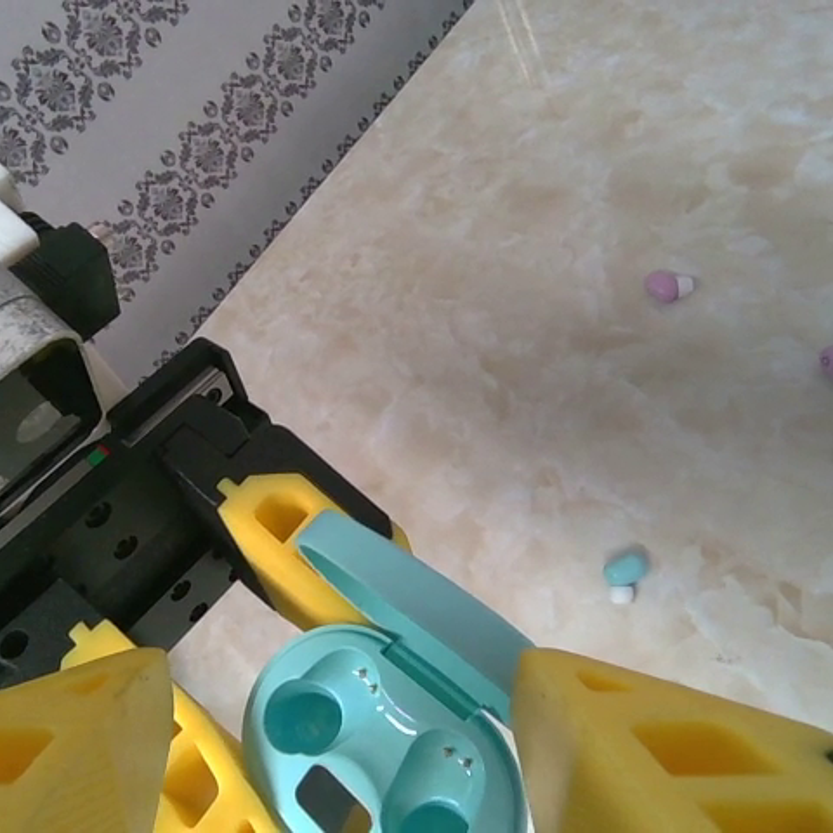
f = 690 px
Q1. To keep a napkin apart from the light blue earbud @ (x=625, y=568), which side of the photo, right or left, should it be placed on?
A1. left

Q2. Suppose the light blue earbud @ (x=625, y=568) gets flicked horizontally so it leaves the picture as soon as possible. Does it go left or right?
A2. right

